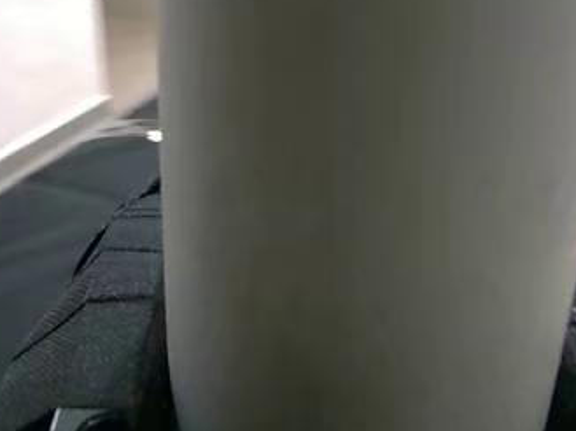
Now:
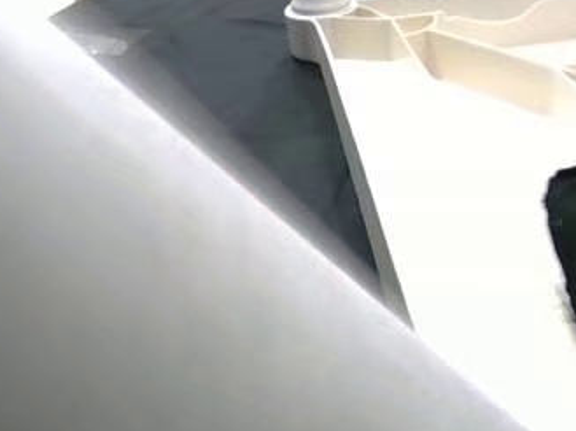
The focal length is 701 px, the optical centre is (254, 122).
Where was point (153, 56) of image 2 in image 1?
hidden
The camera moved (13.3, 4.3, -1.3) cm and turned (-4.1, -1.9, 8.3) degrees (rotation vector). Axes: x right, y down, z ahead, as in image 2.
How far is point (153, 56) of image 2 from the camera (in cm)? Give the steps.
In image 1: hidden, so can't triangulate
Depth ≈ 56.1 cm
